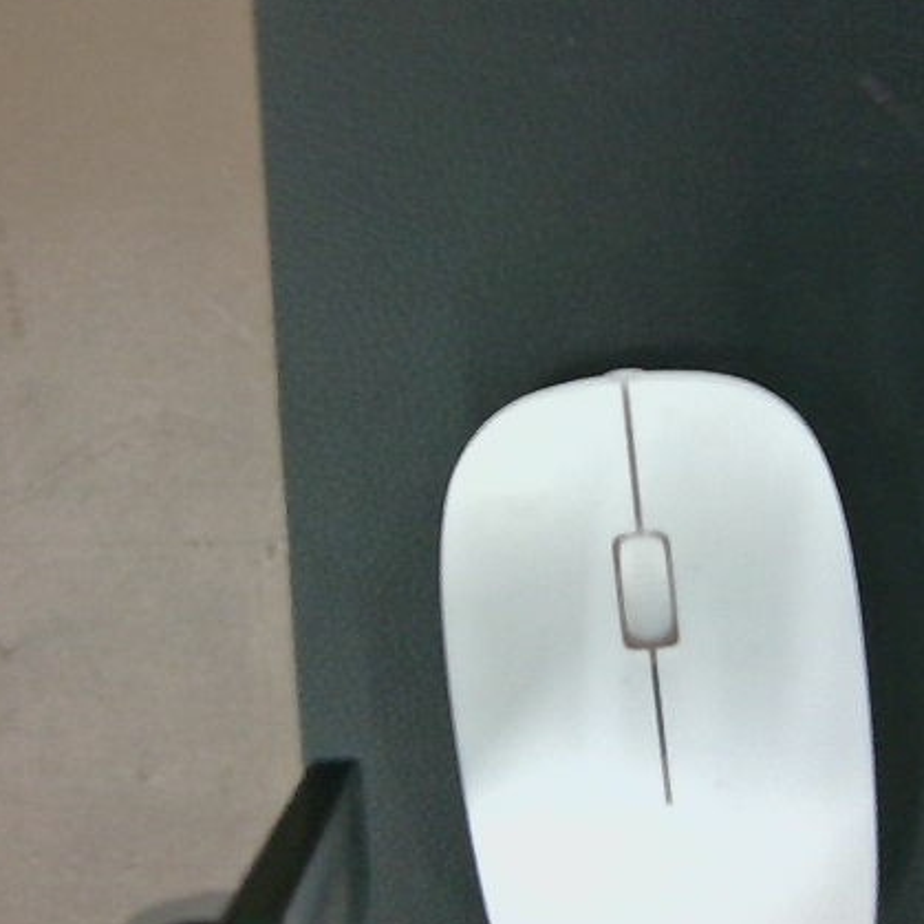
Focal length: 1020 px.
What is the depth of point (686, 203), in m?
0.143
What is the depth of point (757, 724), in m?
0.137
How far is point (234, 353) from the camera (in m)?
0.151
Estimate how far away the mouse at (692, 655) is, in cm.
13.7
